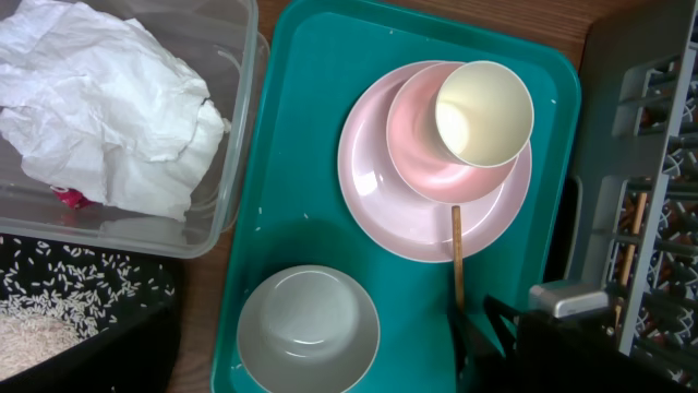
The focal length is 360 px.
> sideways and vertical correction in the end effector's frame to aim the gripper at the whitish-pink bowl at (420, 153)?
0.065m to the right, then 0.036m down
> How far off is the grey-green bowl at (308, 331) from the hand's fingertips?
roughly 0.267m
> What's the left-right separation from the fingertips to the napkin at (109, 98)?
0.186m to the left
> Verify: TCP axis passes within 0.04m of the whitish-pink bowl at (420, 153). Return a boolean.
false
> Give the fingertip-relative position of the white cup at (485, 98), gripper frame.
0.112m to the right, then 0.017m up, then 0.227m forward
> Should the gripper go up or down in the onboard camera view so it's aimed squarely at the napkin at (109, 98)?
up
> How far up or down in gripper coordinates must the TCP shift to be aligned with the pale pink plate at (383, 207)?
0.086m down
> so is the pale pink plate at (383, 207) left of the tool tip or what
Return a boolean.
false
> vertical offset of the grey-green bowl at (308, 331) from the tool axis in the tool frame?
0.194m down
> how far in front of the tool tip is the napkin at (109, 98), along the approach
roughly 0.206m
